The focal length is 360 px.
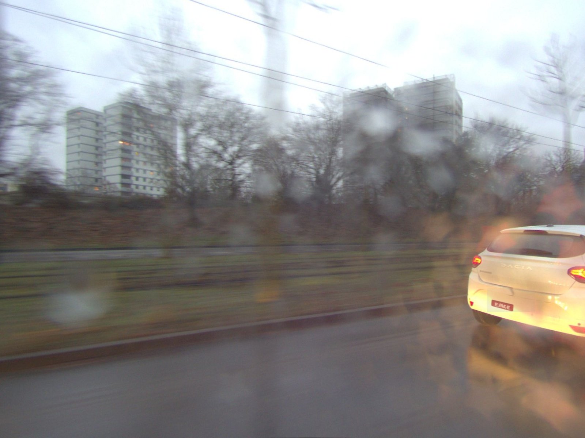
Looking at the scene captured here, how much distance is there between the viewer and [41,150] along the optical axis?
853 inches

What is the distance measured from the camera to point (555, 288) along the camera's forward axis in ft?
11.8

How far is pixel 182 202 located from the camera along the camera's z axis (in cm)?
3053

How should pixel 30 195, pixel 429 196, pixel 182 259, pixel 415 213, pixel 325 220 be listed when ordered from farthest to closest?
pixel 415 213 → pixel 429 196 → pixel 325 220 → pixel 30 195 → pixel 182 259

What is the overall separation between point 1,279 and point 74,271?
4.93 ft

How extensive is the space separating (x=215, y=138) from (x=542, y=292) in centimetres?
2547

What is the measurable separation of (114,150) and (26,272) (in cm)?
1446

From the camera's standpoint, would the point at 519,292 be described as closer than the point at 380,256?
Yes

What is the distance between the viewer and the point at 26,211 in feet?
73.6

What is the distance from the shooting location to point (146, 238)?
22.8 meters

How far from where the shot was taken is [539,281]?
368 centimetres

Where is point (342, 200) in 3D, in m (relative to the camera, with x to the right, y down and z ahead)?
(5.70, -1.98, 40.26)

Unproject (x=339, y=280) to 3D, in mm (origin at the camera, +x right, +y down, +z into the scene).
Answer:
(1073, 1356, 8182)

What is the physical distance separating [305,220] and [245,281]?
24.2 metres

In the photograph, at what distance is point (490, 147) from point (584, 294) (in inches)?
931

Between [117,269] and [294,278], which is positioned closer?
[294,278]

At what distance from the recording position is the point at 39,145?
992 inches

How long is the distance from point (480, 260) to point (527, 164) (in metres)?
41.4

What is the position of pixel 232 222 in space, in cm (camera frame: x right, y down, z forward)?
(-459, 25, 2814)

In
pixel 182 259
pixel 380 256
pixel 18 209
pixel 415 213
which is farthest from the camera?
pixel 415 213

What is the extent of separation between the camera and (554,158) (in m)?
10.9

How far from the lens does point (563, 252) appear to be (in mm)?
3718

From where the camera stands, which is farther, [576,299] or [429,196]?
[429,196]
